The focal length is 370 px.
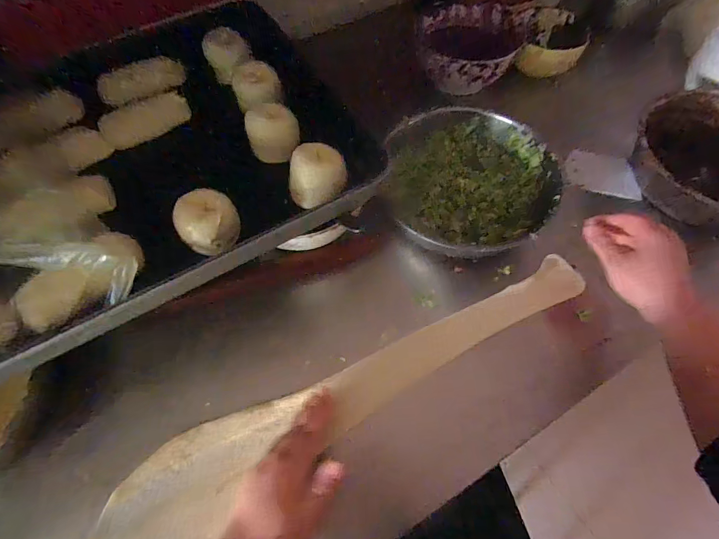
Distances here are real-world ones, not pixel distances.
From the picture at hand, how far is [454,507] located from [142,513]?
1.003 feet

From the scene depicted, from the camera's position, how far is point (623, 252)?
370 mm

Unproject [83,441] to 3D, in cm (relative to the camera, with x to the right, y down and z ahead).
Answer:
(-31.6, 19.8, 42.5)

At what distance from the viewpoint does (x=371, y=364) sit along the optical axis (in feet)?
1.39

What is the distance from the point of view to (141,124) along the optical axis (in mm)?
508

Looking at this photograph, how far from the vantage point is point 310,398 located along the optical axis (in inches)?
15.26

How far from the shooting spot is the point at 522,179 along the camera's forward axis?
1.675ft

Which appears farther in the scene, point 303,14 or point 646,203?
point 303,14

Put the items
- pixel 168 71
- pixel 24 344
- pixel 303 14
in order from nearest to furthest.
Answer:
pixel 24 344 → pixel 168 71 → pixel 303 14

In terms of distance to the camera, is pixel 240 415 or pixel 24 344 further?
pixel 240 415

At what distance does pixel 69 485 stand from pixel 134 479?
115 millimetres

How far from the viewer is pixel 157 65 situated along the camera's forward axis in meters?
0.53

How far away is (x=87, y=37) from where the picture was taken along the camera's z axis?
18.24 inches

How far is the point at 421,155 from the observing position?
0.53 meters

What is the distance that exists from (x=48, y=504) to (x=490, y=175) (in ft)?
2.18

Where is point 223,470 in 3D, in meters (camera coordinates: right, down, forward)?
(-0.139, 0.205, 0.377)

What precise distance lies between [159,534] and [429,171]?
527mm

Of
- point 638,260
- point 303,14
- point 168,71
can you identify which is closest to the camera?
point 638,260

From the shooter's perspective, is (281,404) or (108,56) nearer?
(281,404)

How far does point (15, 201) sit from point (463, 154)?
54.9 cm

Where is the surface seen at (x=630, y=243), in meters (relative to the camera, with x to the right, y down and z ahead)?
(0.269, -0.026, 0.365)

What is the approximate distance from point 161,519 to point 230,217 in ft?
0.99

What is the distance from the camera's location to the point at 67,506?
0.42m
